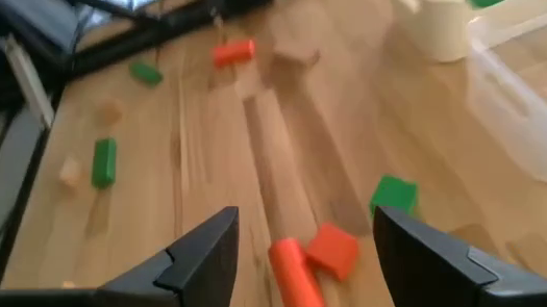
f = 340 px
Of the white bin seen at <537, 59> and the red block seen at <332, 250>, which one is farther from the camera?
white bin
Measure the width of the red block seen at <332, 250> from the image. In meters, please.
0.036
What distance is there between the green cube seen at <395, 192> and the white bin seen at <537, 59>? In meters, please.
0.225
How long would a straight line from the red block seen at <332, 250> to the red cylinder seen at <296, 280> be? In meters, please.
0.036
